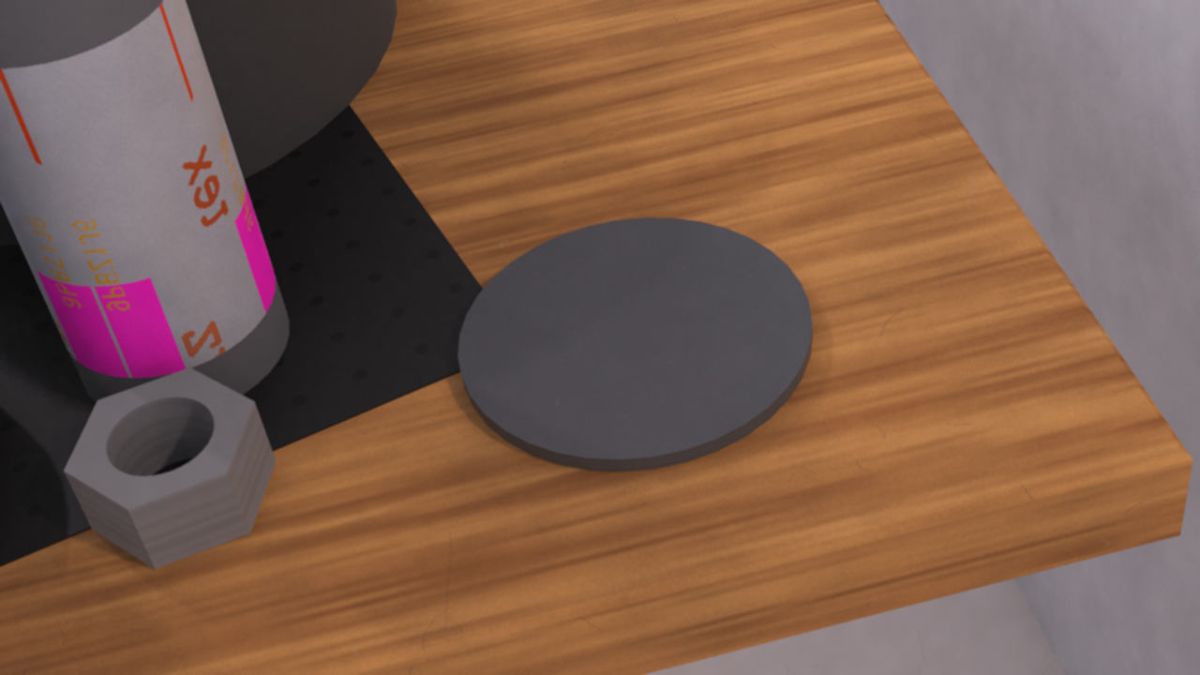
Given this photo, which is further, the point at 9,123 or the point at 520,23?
the point at 520,23

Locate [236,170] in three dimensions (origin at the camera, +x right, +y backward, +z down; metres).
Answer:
(-0.086, -0.404, -0.040)

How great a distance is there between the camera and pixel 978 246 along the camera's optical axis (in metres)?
0.432

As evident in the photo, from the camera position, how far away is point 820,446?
0.388 metres

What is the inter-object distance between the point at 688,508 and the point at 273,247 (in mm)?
152

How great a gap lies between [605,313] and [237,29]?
133mm

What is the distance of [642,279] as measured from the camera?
431mm

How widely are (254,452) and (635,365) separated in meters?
0.091

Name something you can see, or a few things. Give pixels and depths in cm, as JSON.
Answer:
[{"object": "nut", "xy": [158, 441], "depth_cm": 40.2}]

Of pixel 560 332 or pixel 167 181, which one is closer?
pixel 167 181

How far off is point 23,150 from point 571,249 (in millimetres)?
141

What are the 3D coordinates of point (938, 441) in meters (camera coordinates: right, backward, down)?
(0.076, -0.385, 0.023)

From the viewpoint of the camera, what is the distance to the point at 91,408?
1.398 ft

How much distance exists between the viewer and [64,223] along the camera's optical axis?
1.240ft

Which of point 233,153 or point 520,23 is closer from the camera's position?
point 233,153

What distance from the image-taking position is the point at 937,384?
39.8 centimetres

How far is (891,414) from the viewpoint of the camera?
392 millimetres

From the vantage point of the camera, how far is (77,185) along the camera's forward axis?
37.0 cm
